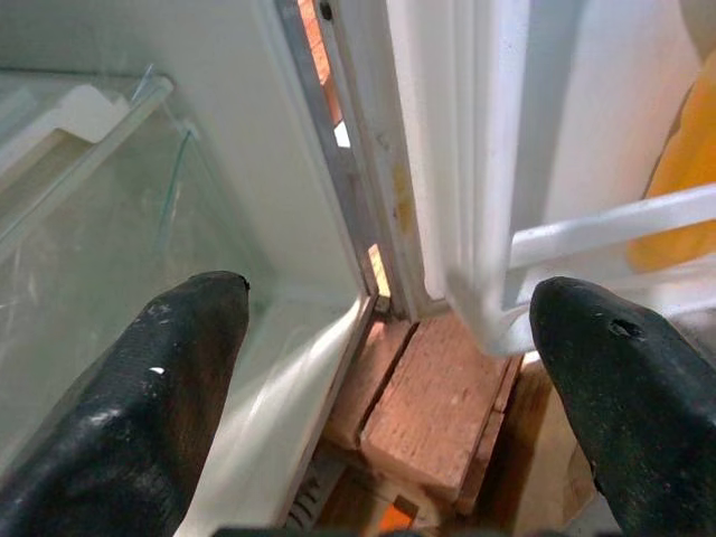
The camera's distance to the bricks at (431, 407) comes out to 393 millimetres.
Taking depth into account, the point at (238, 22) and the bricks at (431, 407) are 321 millimetres apart.
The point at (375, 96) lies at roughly 222 millimetres from the camera.
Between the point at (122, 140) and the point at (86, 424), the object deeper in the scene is the point at (122, 140).
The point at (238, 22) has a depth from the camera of 217 millimetres.
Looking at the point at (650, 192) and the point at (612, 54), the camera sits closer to the point at (612, 54).
